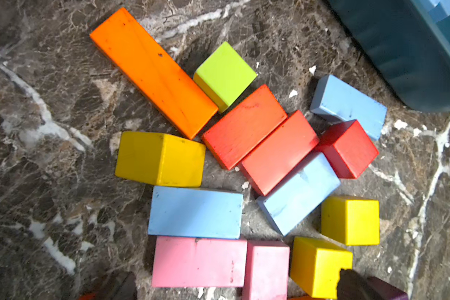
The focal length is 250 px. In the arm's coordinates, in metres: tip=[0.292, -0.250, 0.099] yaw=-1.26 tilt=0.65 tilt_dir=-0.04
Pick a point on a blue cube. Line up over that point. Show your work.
Blue cube: pixel (340, 103)
Going straight down, the gripper lands at: (205, 238)
Offset right in the image: about 0.105 m
Offset up in the image: about 0.090 m
Image right, in the arm's axes = (cos(yaw), sin(yaw)) = (cos(-1.26), sin(-1.26)) = (0.306, -0.952)
Image up, in the arm's axes = (-sin(yaw), cos(yaw)) = (0.952, 0.306)
Move = offset right * image right + offset up * image up = 0.105 * (0.306, -0.952) + 0.090 * (0.952, 0.306) = (0.118, -0.072) m
New position = tip + move = (0.292, -0.250) + (0.118, -0.072) = (0.410, -0.322) m
Length of the move = sqrt(0.118^2 + (-0.072)^2) = 0.138 m
Lined up already (within 0.02 m)? 0.138 >= 0.02, so no
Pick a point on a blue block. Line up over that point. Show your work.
Blue block: pixel (188, 212)
Going straight down, the gripper lands at: (205, 238)
Offset right in the image: about -0.012 m
Offset up in the image: about 0.016 m
Image right, in the arm's axes = (cos(yaw), sin(yaw)) = (cos(-1.26), sin(-1.26)) = (0.306, -0.952)
Image up, in the arm's axes = (-sin(yaw), cos(yaw)) = (0.952, 0.306)
Move = offset right * image right + offset up * image up = -0.012 * (0.306, -0.952) + 0.016 * (0.952, 0.306) = (0.012, 0.016) m
New position = tip + move = (0.292, -0.250) + (0.012, 0.016) = (0.304, -0.234) m
Length of the move = sqrt(0.012^2 + 0.016^2) = 0.02000 m
Lined up already (within 0.02 m)? 0.02000 >= 0.02, so no
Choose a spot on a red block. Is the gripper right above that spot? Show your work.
Red block: pixel (269, 163)
Going straight down, the gripper lands at: (205, 238)
Offset right in the image: about 0.044 m
Offset up in the image: about 0.047 m
Image right, in the arm's axes = (cos(yaw), sin(yaw)) = (cos(-1.26), sin(-1.26)) = (0.306, -0.952)
Image up, in the arm's axes = (-sin(yaw), cos(yaw)) = (0.952, 0.306)
Move = offset right * image right + offset up * image up = 0.044 * (0.306, -0.952) + 0.047 * (0.952, 0.306) = (0.058, -0.028) m
New position = tip + move = (0.292, -0.250) + (0.058, -0.028) = (0.350, -0.278) m
Length of the move = sqrt(0.058^2 + (-0.028)^2) = 0.064 m
Lined up (within 0.02 m)? 0.064 >= 0.02, so no
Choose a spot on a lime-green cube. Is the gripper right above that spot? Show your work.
Lime-green cube: pixel (225, 74)
Going straight down, the gripper lands at: (205, 238)
Offset right in the image: about 0.008 m
Offset up in the image: about 0.098 m
Image right, in the arm's axes = (cos(yaw), sin(yaw)) = (cos(-1.26), sin(-1.26)) = (0.306, -0.952)
Image up, in the arm's axes = (-sin(yaw), cos(yaw)) = (0.952, 0.306)
Move = offset right * image right + offset up * image up = 0.008 * (0.306, -0.952) + 0.098 * (0.952, 0.306) = (0.096, 0.022) m
New position = tip + move = (0.292, -0.250) + (0.096, 0.022) = (0.388, -0.228) m
Length of the move = sqrt(0.096^2 + 0.022^2) = 0.098 m
Lined up (within 0.02 m)? 0.098 >= 0.02, so no
